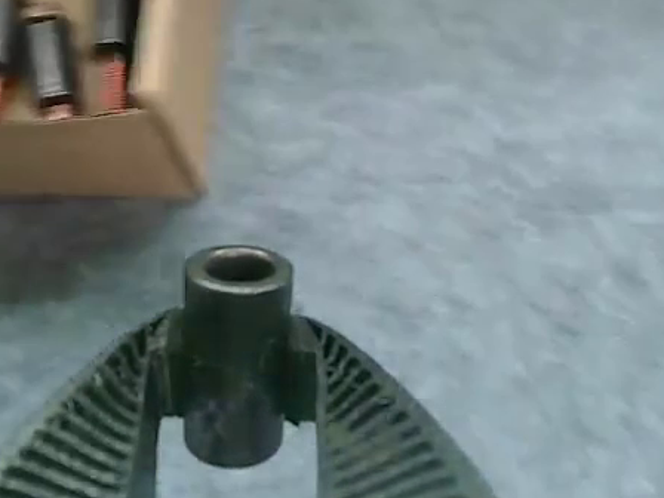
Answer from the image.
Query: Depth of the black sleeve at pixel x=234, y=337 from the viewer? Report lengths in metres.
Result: 0.11
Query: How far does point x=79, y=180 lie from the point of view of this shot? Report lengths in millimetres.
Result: 222
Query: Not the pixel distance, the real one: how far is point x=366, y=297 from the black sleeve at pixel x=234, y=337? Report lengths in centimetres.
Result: 11
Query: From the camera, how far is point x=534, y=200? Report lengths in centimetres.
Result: 23
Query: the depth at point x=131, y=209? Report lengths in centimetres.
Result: 23
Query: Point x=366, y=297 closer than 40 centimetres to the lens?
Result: Yes.
